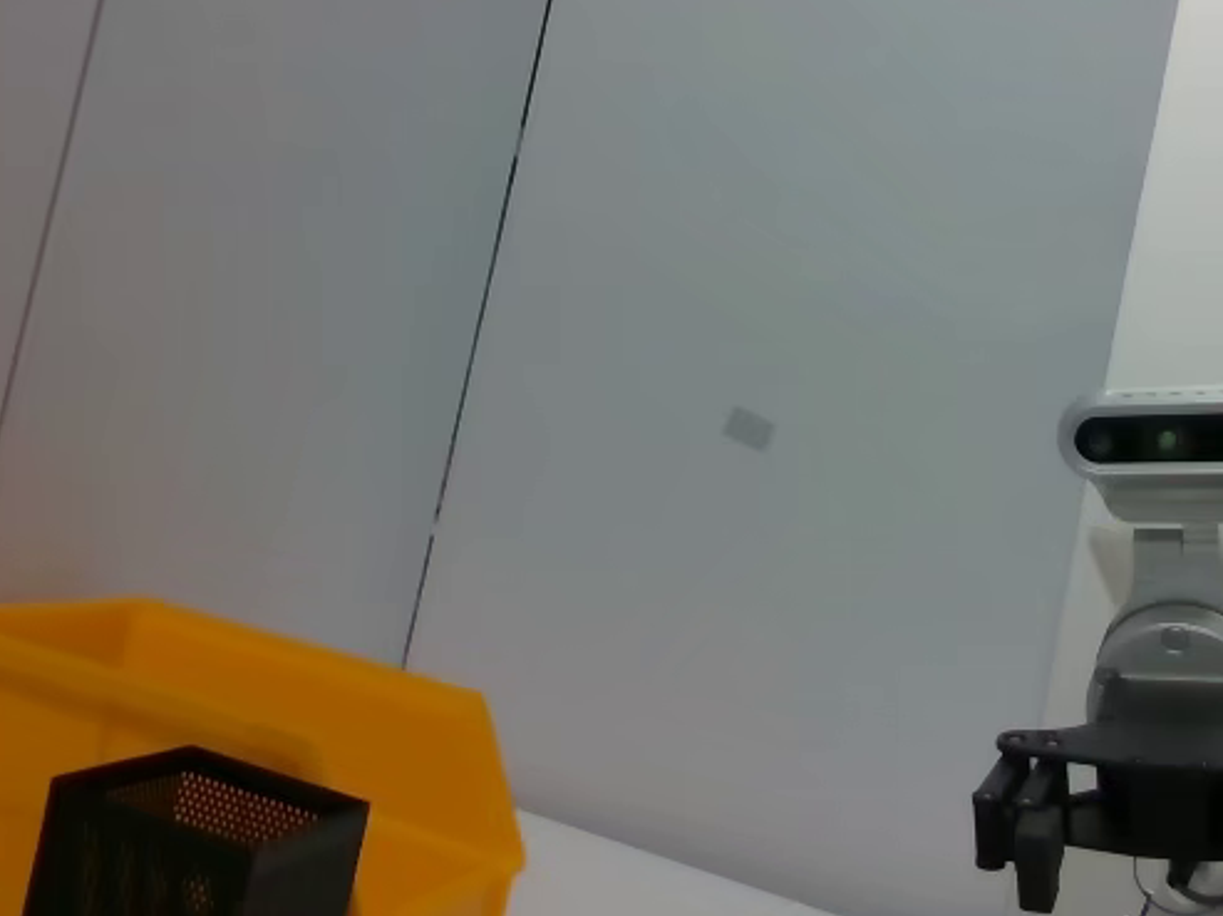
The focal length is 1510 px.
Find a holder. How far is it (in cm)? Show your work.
Position in the image: (197, 832)
Endpoints: (40, 834), (363, 834)
Size in pixels = 363 - 40 = 323 px
Actual size: about 9.5 cm
Distance = focal length * actual size / size in pixels = 1510 * 9.5 / 323 = 44.4 cm
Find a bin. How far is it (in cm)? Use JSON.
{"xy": [222, 711], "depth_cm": 53.3}
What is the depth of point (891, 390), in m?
0.917
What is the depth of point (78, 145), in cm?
64.1
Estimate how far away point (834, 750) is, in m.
0.903
